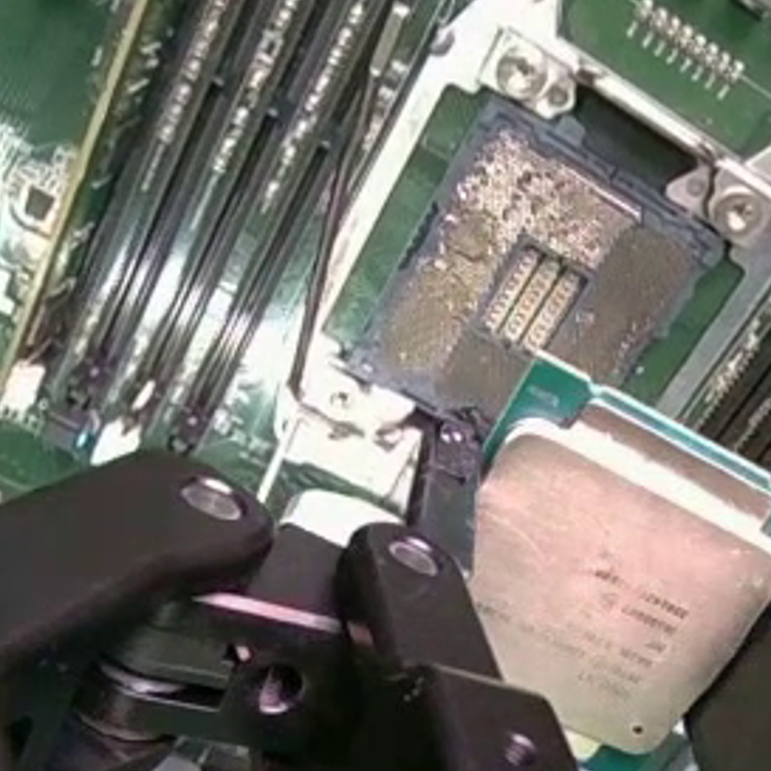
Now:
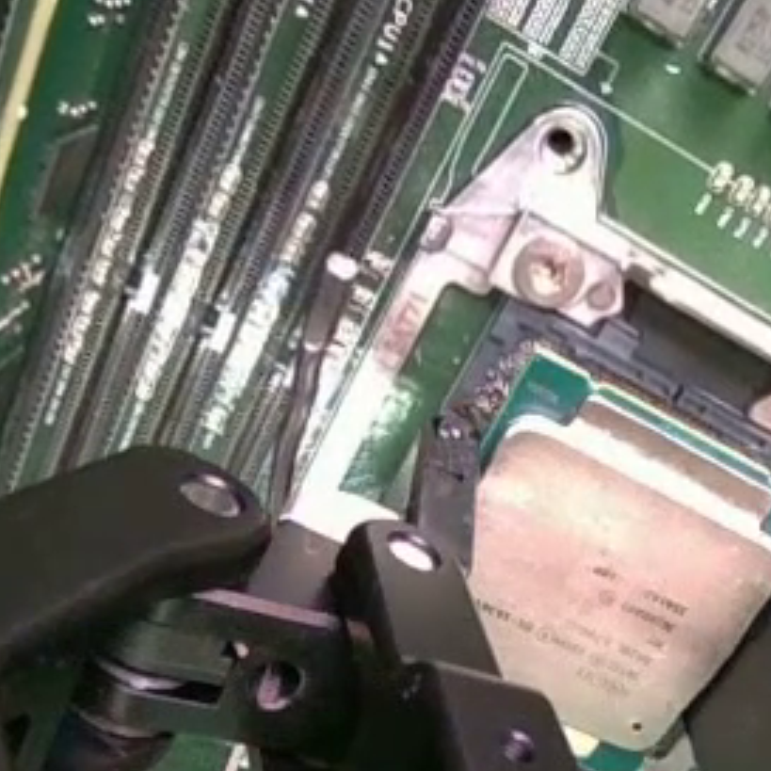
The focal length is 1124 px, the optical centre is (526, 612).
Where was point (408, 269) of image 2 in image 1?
[419, 72]
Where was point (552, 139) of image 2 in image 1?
out of view
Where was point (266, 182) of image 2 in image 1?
out of view
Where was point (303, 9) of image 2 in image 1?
out of view
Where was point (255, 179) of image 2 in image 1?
out of view
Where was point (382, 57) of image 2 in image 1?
out of view
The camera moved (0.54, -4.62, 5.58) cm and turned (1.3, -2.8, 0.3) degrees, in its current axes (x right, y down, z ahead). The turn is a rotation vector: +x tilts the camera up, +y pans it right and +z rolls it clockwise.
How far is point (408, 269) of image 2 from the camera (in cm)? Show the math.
Match in image 1: (419, 72)
Lens distortion: small
Without the rotation = (419, 72) rotated by (-1.3, 2.8, -0.3) degrees = (472, 105)
Disparity in y = 105 - 269 = -164 px
Pixels from centre = 105 - 612 = -507 px
Depth = (focal length * move down - pixels from centre * move ahead) / disparity = (1124 * (-4.62) - (-507) * 5.58) / (-164) = (-5192.88 - (-2829.06)) / (-164) = -2363.82 / (-164) = 14.4 cm
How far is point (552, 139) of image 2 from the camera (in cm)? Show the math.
Match in image 1: out of view, so can't triangulate
Depth ~ 13.4 cm
